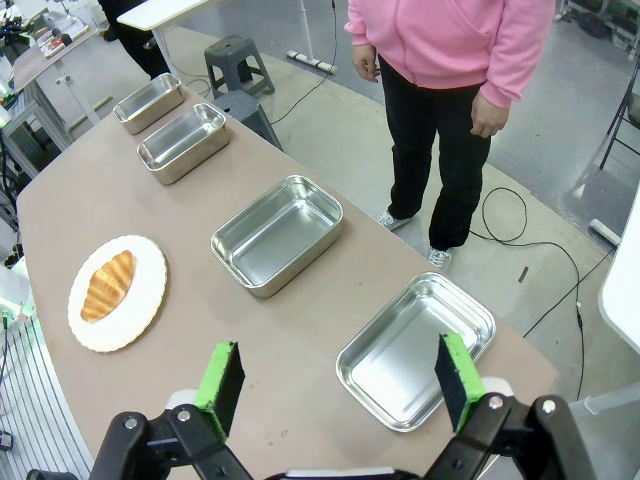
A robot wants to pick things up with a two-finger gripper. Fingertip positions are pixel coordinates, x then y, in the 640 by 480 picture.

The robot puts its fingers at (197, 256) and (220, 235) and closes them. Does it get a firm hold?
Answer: No

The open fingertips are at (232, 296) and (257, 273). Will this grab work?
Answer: Yes

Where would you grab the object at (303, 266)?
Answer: [[223, 285], [244, 260]]

